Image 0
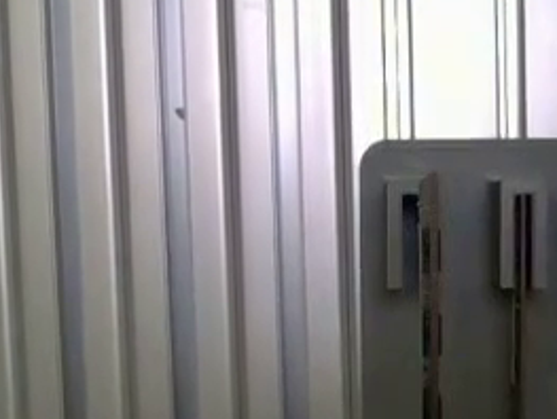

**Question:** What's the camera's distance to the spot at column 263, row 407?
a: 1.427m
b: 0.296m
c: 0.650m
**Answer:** b

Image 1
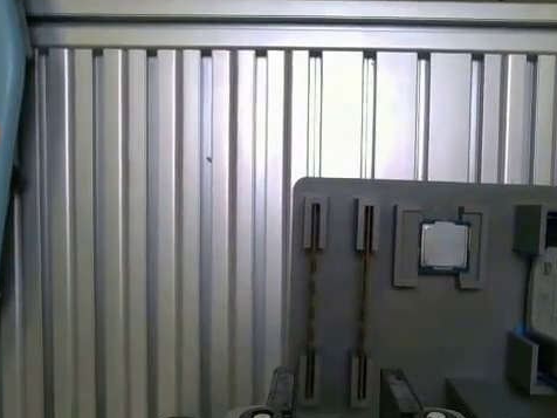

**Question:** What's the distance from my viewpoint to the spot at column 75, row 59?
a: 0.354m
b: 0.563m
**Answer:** a

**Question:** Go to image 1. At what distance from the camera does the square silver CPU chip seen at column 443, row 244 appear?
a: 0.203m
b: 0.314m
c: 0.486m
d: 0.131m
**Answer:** b

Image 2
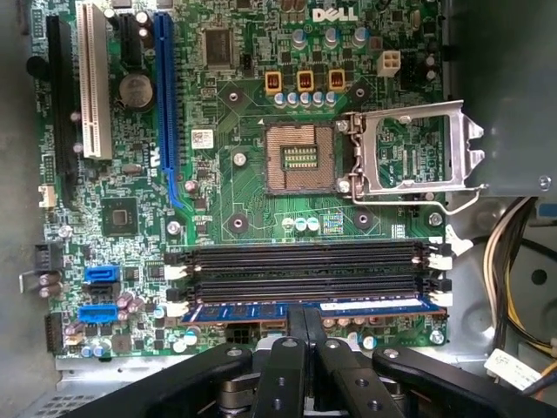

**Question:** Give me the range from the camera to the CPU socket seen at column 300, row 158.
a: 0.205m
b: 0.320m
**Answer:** a

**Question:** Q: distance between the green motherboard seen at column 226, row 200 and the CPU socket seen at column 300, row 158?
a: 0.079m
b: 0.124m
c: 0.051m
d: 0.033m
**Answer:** c

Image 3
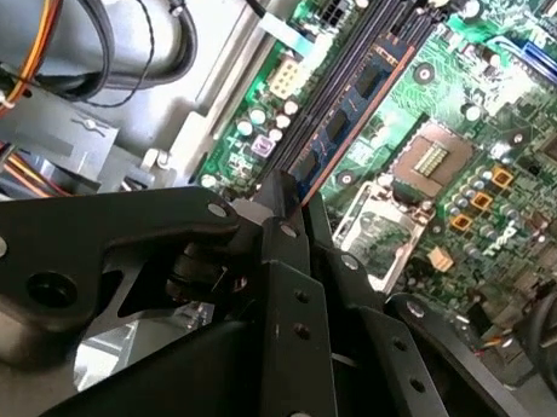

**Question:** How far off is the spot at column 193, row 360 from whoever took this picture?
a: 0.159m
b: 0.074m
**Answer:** b

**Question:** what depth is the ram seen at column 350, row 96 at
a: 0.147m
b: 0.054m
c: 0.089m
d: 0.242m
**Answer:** a

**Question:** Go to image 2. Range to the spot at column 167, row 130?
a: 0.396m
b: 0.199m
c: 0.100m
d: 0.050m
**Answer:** b

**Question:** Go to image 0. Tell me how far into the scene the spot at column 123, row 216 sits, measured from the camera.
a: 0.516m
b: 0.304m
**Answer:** b

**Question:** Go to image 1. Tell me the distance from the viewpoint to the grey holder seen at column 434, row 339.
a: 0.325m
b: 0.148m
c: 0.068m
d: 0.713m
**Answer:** a

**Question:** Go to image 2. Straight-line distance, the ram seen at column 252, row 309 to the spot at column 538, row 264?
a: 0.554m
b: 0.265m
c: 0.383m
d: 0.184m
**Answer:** d

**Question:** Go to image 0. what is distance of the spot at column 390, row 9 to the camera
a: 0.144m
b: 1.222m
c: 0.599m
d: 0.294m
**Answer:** d

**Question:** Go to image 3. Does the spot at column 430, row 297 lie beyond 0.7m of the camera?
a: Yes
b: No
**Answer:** b

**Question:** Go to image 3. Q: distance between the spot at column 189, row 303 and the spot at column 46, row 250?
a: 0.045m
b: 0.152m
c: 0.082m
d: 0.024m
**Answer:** a

